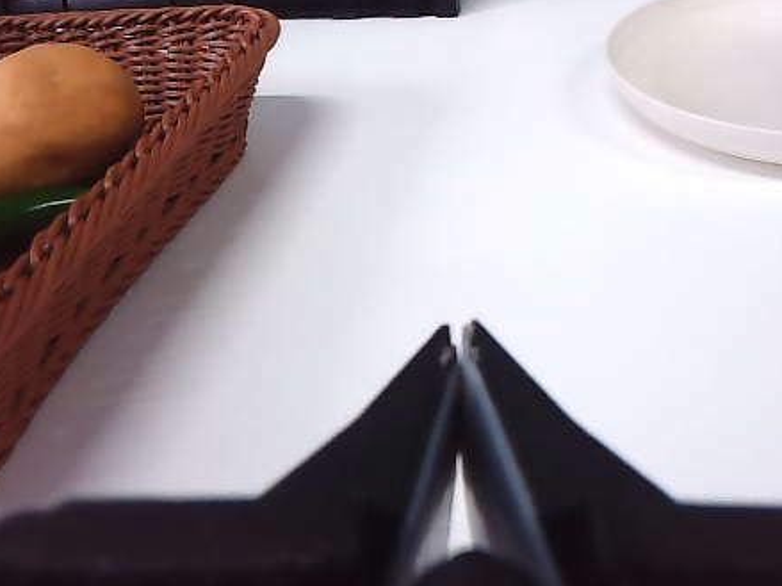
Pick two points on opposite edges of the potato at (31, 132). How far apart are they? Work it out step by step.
Physical size ≈ 5.9 cm
Edge pixels: (19, 53), (40, 186)
Size in pixels = √((40 - 19)² + (186 - 53)²) = 135 px
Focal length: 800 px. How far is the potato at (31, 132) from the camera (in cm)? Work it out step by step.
Distance from the camera = focal length × physical size / size in pixels = 800 × 5.9 / 135 = 35.0 cm
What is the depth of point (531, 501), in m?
0.078
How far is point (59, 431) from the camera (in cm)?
27.8
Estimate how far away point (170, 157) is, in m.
0.313
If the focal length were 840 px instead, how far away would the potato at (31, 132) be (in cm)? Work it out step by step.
Distance from the camera = focal length × physical size / size in pixels = 840 × 5.9 / 135 = 36.7 cm
